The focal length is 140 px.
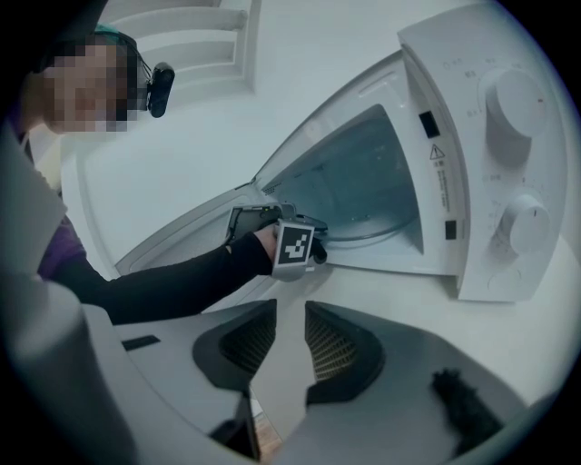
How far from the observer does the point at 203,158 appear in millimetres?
456

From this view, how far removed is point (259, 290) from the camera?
1.027 ft

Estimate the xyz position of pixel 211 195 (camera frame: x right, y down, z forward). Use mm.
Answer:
(-309, -143, 470)

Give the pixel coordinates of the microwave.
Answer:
(471, 181)

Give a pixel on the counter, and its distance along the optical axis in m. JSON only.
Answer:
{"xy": [391, 291], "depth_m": 0.166}

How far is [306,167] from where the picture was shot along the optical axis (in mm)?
378

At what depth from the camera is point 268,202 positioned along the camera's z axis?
1.063 feet

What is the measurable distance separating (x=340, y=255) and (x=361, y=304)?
99 millimetres

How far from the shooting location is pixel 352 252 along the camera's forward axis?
240 mm

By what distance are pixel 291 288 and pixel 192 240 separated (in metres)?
0.24

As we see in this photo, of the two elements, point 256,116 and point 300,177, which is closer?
point 300,177

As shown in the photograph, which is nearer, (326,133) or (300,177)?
(326,133)

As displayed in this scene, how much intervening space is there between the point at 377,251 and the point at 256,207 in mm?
207

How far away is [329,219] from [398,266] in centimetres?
30.5

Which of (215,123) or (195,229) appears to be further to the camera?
(215,123)

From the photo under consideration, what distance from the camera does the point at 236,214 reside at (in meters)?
0.21

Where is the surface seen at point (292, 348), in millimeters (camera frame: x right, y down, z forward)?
(1, 174, 172)

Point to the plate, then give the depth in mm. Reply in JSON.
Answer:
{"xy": [363, 225], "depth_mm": 307}

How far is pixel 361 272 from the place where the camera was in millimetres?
230

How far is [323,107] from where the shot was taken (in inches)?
4.63
